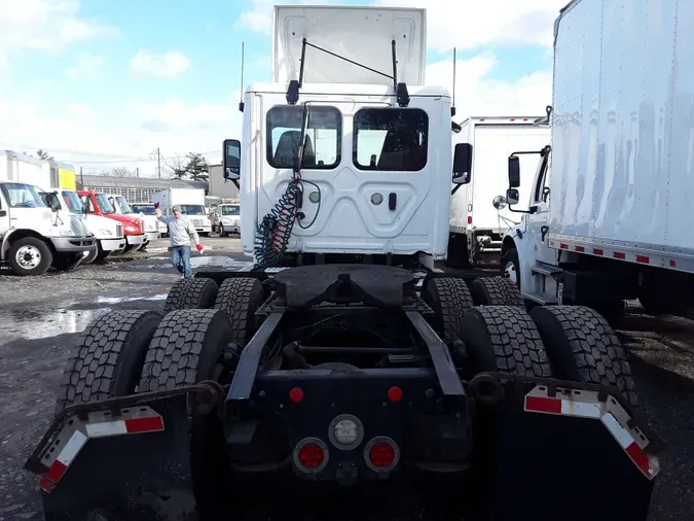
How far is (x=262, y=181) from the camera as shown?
216 inches

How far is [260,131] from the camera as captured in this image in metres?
5.39

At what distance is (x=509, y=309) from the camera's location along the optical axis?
9.94 ft

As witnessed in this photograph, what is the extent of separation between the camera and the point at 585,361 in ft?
8.70

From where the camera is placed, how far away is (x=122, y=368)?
2.58m

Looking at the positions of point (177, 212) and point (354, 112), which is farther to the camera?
point (177, 212)

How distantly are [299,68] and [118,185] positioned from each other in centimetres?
5700

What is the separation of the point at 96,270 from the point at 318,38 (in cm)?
1108

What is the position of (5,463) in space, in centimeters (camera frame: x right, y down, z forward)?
(-221, 131, 366)

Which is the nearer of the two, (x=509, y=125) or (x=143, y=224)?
(x=509, y=125)

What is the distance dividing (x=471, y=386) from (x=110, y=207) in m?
18.1

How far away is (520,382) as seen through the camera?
2.29m

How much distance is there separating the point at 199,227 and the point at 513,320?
2746 centimetres

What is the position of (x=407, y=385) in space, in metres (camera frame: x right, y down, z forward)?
(0.25, 0.51, 2.31)

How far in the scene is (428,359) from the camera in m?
2.81

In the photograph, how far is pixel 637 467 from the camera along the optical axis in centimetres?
230

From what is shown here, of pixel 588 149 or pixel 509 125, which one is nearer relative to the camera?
pixel 588 149

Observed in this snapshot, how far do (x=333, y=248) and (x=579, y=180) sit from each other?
2648 millimetres

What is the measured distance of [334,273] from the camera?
378 cm

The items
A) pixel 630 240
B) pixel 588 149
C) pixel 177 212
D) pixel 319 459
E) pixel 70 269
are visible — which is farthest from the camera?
pixel 70 269

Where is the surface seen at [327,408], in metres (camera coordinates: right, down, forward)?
(-0.08, 0.59, 2.28)

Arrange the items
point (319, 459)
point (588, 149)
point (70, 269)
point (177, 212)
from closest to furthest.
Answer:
1. point (319, 459)
2. point (588, 149)
3. point (177, 212)
4. point (70, 269)

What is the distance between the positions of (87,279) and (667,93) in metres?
12.2
